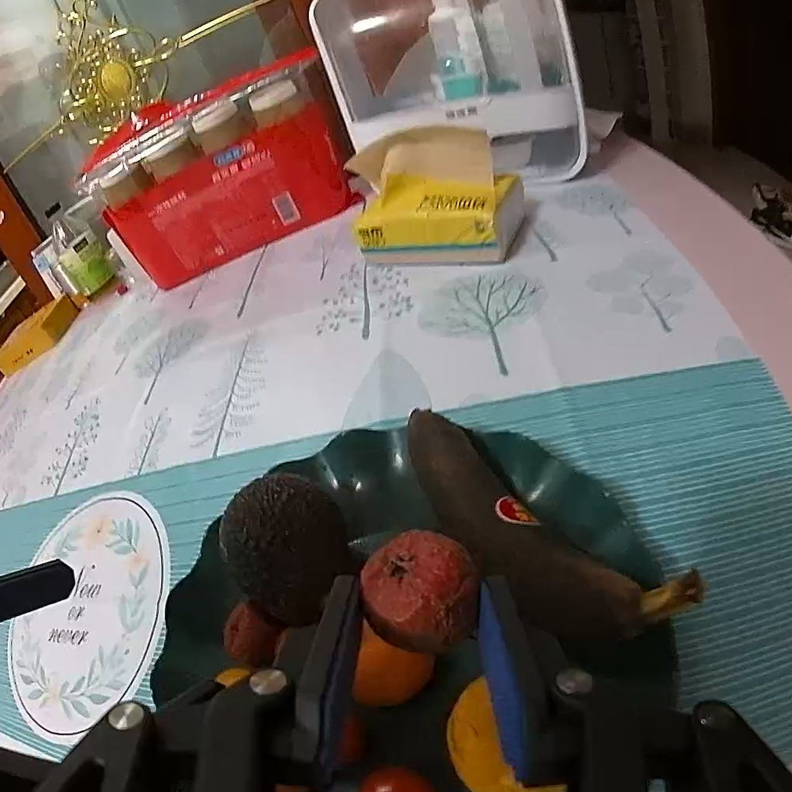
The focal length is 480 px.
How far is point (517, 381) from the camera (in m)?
0.287
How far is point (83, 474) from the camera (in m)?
0.362
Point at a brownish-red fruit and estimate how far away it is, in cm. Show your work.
Pixel: (418, 585)
Opposite edges: (419, 531), (419, 651)
Span in pixels = 651 − 531 = 120 px
Actual span ≈ 3.0 cm
Distance from the camera = focal length × actual span / span in pixels = 480 × 3.0 / 120 = 12.0 cm
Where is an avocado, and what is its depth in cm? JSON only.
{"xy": [284, 533], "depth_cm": 19.3}
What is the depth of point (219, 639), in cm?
22.1
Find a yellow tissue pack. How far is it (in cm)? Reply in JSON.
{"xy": [440, 205], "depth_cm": 35.0}
